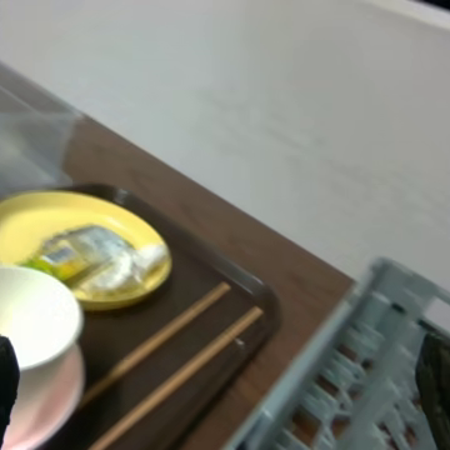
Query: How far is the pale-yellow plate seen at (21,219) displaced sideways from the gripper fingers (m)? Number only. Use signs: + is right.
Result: -0.198
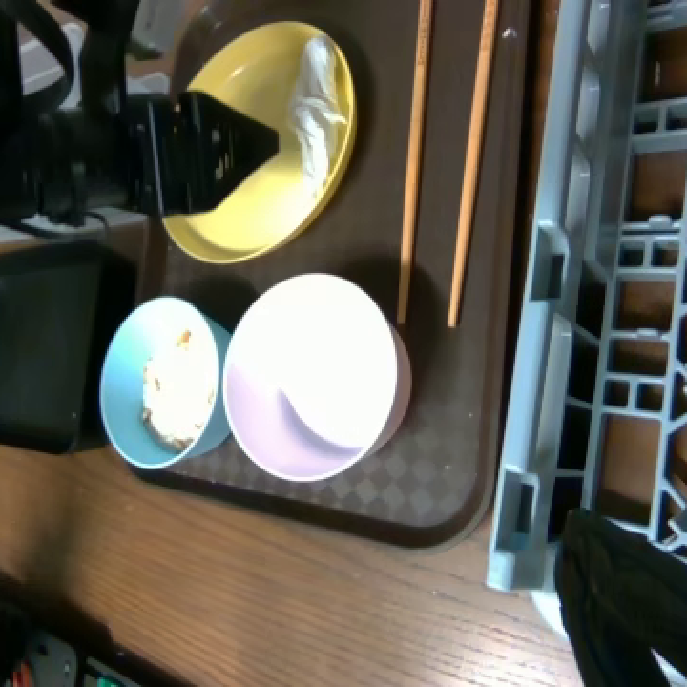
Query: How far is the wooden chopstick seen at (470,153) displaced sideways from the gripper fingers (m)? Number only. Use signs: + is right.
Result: 0.120
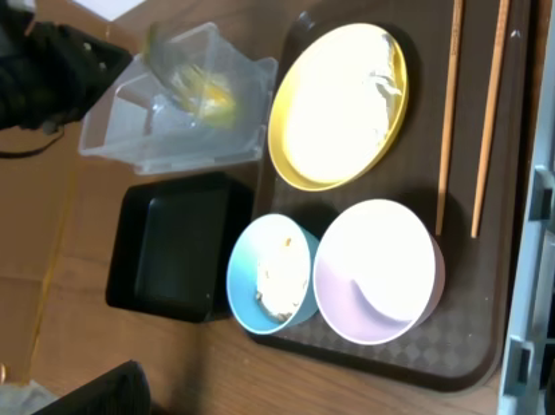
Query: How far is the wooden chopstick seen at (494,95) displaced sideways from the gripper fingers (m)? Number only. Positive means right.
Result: 0.127
